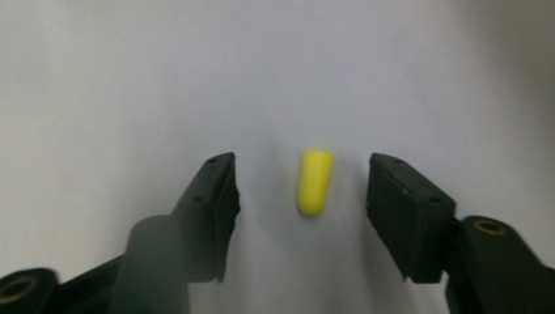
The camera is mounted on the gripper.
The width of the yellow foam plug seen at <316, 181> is 12 millimetres.
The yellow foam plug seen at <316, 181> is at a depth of 108 millimetres.
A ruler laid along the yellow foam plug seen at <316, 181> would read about 25 millimetres.
